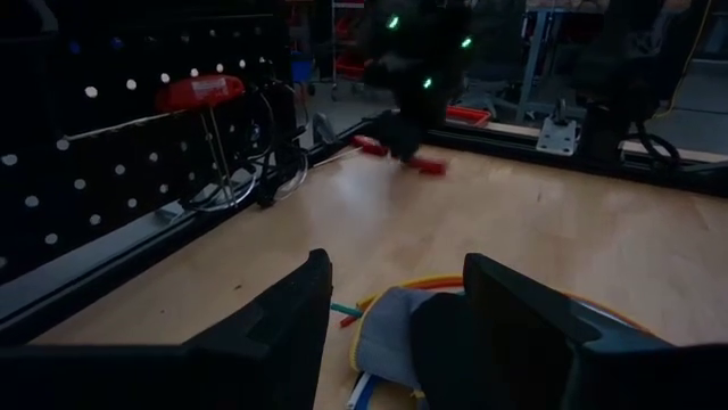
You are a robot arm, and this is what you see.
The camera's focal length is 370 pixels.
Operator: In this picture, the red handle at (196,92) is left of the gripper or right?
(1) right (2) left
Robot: (2)
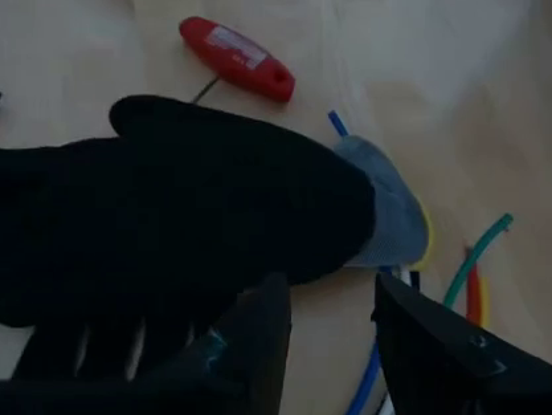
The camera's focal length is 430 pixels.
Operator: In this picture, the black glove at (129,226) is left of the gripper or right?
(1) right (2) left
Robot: (2)
